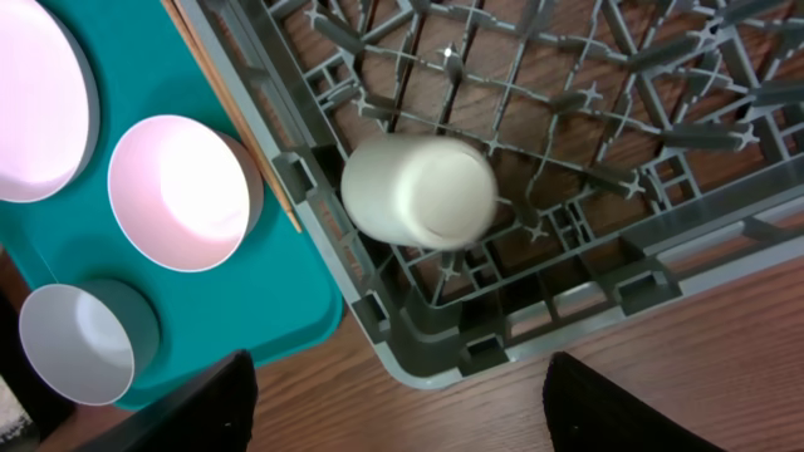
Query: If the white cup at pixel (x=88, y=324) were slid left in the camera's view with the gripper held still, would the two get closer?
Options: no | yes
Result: no
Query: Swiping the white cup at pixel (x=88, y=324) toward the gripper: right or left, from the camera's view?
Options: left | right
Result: right
